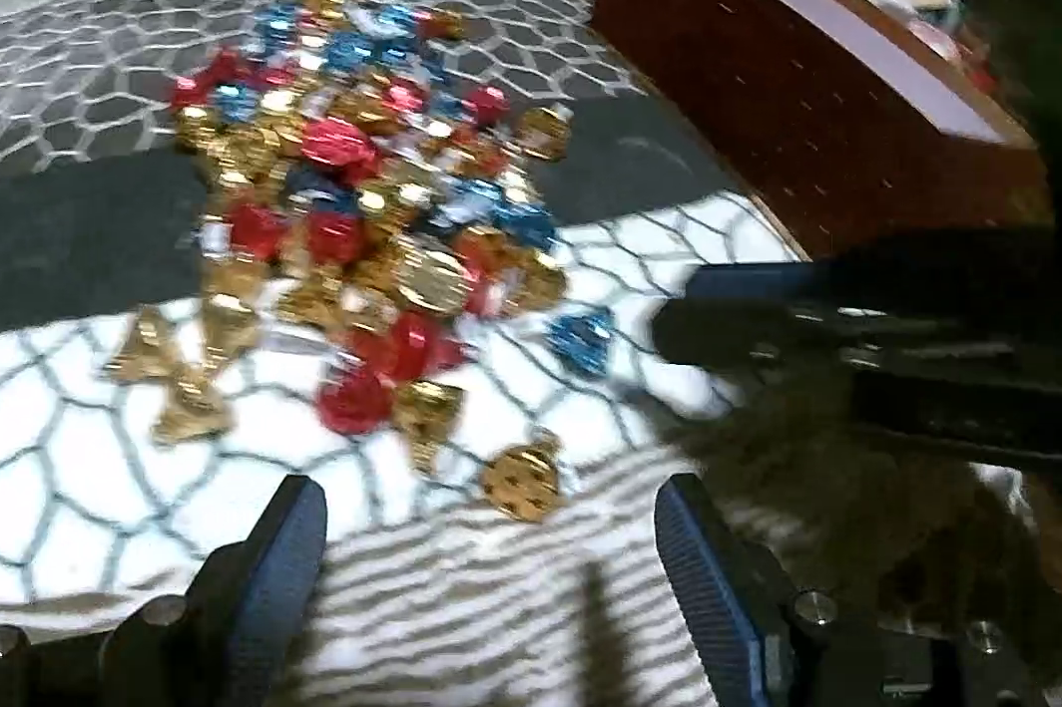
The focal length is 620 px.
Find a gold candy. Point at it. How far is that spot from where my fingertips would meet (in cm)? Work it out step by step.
Where the fingertips would meet: pixel (491, 491), depth ≈ 13.1 cm
Gold candy: pixel (519, 478), depth ≈ 16.6 cm
Forward = object depth − fingertip depth = 16.6 − 13.1 = 3.5 cm
Right of the fingertips ≈ 0.8 cm
Down from the fingertips ≈ 0.6 cm
Distance = √(forward² + right² + down²) = √(3.5² + 0.8² + 0.6²) = 3.6 cm
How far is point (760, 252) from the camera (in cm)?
25.7
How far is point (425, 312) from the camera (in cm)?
17.9
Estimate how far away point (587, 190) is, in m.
0.261
